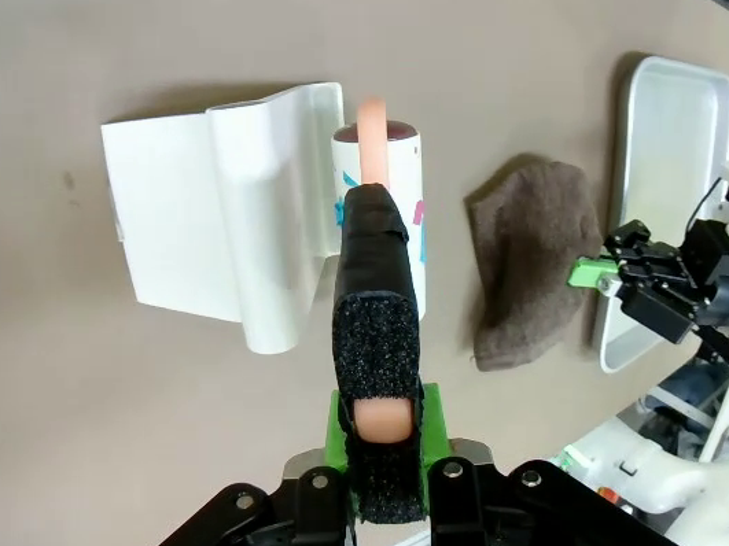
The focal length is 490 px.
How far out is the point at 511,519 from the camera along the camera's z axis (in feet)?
0.308

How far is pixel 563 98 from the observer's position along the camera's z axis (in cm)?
38.8

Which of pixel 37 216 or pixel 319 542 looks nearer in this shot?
pixel 319 542

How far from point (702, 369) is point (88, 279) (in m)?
2.763

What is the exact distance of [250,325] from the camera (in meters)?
0.213

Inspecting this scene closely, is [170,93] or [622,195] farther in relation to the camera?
[622,195]

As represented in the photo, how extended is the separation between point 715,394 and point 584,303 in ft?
6.761

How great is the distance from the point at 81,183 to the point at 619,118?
0.462 meters

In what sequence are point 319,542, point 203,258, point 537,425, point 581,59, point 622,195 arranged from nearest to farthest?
1. point 319,542
2. point 203,258
3. point 581,59
4. point 622,195
5. point 537,425

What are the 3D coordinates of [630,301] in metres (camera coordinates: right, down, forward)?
(0.190, 0.019, 0.320)

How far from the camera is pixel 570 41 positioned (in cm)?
37.2

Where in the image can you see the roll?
(396, 192)

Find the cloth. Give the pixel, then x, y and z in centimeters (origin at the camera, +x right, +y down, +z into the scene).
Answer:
(529, 261), at (12.9, -1.0, 37.4)

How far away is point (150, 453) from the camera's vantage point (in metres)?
0.302

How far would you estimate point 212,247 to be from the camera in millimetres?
224

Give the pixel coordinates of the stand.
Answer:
(209, 211)

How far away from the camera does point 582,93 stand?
1.314 ft

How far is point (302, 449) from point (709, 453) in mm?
2173

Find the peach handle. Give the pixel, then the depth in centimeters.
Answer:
[372, 125], 16.2 centimeters

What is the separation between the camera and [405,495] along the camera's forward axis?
0.114 metres

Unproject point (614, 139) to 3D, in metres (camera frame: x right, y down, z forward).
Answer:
(0.250, -0.137, 0.445)
